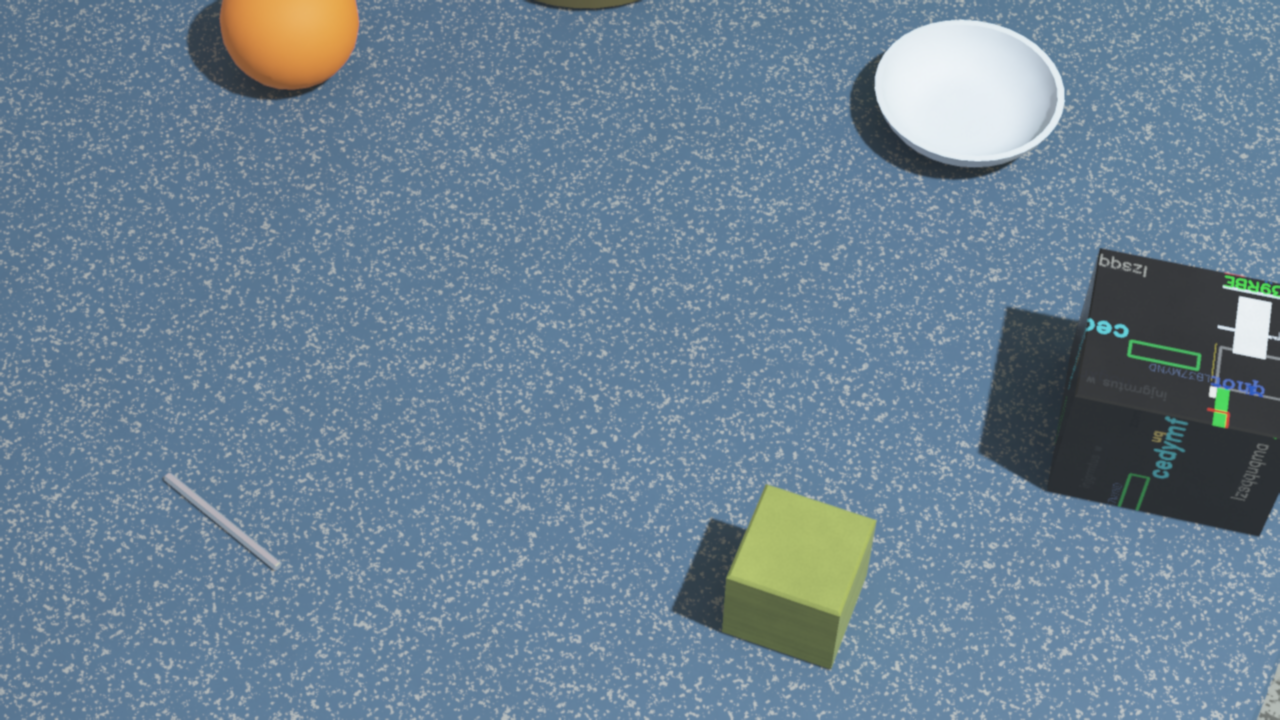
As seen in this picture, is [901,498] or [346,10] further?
[346,10]

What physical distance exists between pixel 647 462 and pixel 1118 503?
0.651ft

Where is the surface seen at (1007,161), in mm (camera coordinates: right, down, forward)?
(169, -91, 1016)

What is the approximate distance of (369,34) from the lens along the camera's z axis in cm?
108.2

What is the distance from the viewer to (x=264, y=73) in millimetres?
1030

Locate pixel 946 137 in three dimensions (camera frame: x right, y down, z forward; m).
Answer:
(0.144, -0.105, 1.040)

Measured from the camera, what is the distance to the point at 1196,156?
104.0cm

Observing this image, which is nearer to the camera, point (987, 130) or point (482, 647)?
point (482, 647)

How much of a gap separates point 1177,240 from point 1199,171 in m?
0.044

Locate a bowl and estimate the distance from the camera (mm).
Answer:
[969, 93], 1057 mm

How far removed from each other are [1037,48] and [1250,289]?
0.196m

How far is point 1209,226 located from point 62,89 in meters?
0.545

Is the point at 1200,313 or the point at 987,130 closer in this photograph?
the point at 1200,313

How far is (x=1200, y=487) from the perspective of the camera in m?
0.902

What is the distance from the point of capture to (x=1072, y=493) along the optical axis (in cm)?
92.8

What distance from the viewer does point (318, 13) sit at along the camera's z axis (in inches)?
40.12

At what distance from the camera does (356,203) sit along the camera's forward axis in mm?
1020

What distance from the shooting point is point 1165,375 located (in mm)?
879
